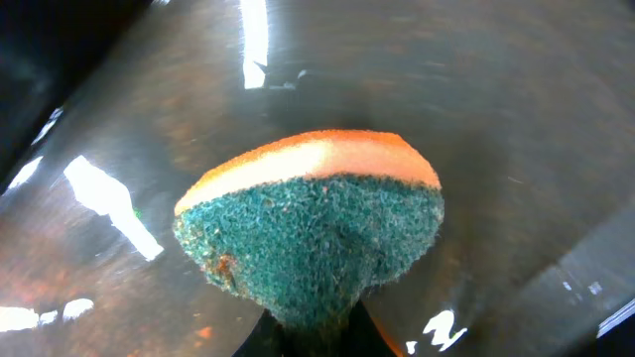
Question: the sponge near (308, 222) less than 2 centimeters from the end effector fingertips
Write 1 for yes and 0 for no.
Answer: 0

